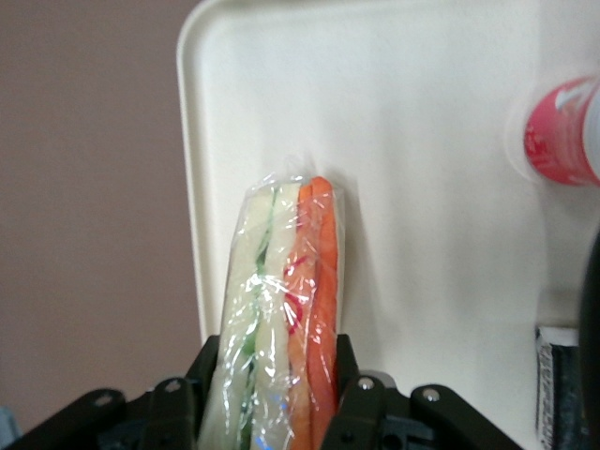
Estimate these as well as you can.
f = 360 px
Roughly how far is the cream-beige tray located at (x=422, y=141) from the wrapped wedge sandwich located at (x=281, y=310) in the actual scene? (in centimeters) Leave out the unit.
11.7
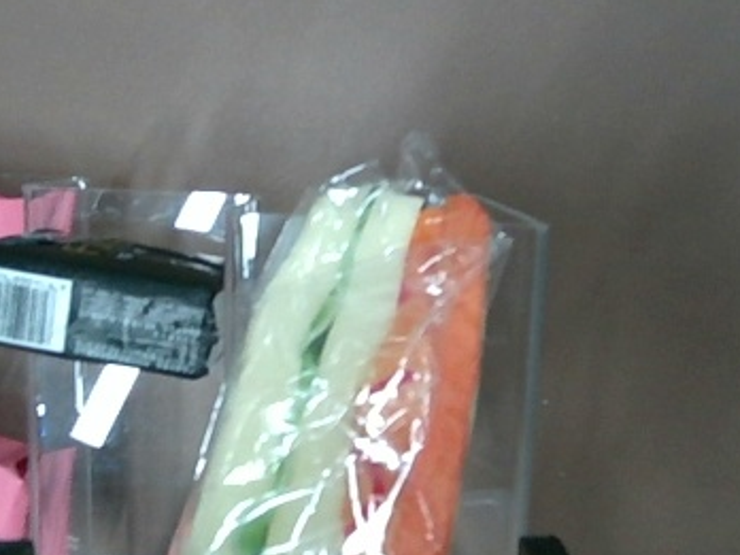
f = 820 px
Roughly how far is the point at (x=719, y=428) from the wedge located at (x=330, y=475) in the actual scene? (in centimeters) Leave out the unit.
26.6
